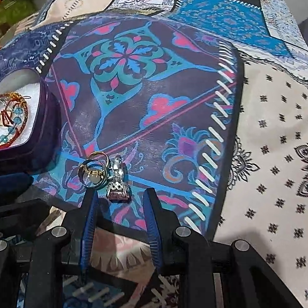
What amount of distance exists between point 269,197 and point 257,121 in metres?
0.059

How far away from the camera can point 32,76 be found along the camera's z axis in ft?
0.496

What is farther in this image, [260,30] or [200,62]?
[260,30]

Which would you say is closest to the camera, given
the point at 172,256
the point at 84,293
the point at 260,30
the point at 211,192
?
the point at 172,256

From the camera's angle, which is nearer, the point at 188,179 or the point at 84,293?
the point at 84,293

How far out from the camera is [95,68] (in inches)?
6.53

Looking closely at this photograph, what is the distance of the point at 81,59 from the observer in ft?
0.572

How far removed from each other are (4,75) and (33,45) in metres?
0.059

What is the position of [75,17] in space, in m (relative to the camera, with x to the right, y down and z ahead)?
(-0.110, -0.209, 0.229)

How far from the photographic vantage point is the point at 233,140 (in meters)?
0.145

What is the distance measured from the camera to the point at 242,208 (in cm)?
12.3

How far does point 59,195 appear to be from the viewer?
0.428 ft

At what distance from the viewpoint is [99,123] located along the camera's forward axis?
0.509 feet

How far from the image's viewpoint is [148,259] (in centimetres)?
10.8

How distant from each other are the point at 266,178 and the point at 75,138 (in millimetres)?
156

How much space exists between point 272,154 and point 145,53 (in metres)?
0.141

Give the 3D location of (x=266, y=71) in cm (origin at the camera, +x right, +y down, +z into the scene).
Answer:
(10.9, -7.4, 15.1)

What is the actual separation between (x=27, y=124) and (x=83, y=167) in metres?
0.059

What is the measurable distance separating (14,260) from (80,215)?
0.128ft

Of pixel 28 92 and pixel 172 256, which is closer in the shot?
pixel 172 256

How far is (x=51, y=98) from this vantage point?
0.148 metres

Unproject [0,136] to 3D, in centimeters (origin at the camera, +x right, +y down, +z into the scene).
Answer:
(-12.6, -1.4, 12.7)

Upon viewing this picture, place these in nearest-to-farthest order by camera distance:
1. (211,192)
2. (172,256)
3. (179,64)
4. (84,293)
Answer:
1. (172,256)
2. (84,293)
3. (211,192)
4. (179,64)
